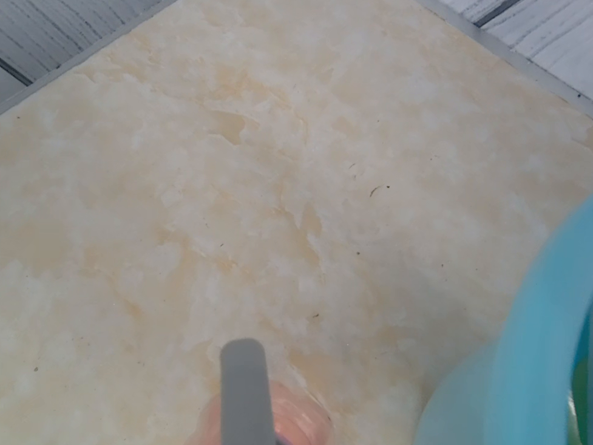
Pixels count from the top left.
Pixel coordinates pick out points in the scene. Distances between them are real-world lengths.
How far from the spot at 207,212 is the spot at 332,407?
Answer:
Around 16.2 cm, point to point.
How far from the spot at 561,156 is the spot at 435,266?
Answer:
Around 14.1 cm, point to point.
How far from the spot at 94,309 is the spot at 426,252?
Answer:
Around 24.5 cm, point to point.
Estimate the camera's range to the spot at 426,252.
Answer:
About 30.6 cm.
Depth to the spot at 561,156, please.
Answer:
Estimated at 34.5 cm.
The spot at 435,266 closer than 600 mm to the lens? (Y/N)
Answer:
Y
